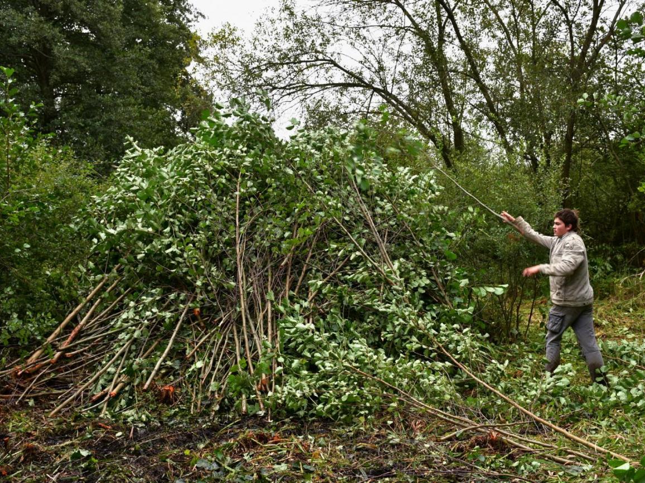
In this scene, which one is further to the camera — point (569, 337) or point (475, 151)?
point (475, 151)

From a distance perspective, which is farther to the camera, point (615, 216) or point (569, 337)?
point (615, 216)

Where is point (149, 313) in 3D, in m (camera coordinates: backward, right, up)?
(-4.83, -1.40, -0.58)

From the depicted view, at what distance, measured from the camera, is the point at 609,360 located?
5.45 metres

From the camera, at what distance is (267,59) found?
13197 mm

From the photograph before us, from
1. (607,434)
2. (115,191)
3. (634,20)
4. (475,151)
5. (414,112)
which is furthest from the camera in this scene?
(414,112)

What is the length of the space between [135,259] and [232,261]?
0.94 meters

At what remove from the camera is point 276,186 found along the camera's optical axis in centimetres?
564

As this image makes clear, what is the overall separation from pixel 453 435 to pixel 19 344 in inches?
153

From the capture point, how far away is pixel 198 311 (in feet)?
16.6

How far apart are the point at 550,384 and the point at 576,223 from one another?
153cm

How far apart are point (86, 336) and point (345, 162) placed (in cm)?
279

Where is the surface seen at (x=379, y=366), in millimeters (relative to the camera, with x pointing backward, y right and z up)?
(-3997, 381, -841)

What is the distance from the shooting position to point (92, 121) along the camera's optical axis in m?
17.6

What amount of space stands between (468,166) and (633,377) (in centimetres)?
525

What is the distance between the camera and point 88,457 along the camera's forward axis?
144 inches

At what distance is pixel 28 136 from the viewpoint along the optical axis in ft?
18.9

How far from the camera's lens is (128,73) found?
60.7 ft

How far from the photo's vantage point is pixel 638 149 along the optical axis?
29.6 ft

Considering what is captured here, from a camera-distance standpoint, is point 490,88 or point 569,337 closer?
point 569,337

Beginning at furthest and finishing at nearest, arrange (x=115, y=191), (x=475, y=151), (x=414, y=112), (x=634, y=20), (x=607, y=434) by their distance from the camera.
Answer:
(x=414, y=112), (x=475, y=151), (x=115, y=191), (x=607, y=434), (x=634, y=20)

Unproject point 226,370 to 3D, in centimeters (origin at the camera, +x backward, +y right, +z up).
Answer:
(-473, -76, -103)

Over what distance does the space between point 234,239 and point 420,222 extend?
1777 mm
